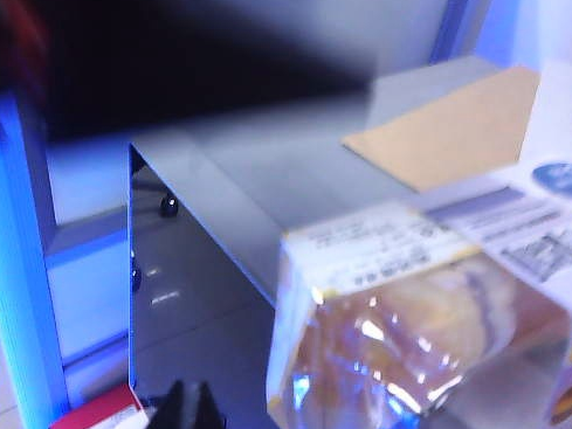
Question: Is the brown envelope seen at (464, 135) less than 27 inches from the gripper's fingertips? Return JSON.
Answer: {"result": true}

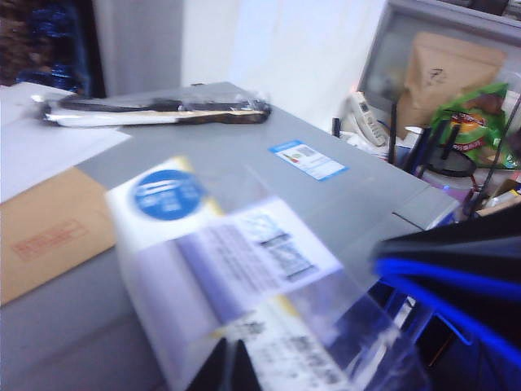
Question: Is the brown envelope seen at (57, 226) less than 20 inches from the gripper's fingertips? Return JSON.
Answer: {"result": true}

